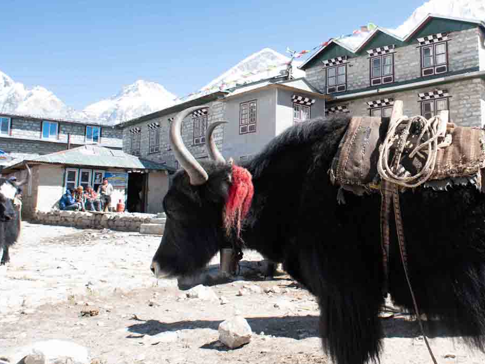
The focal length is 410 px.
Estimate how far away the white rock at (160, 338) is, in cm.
344.7
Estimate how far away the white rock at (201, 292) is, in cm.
505.5
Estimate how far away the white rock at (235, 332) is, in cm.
320.3
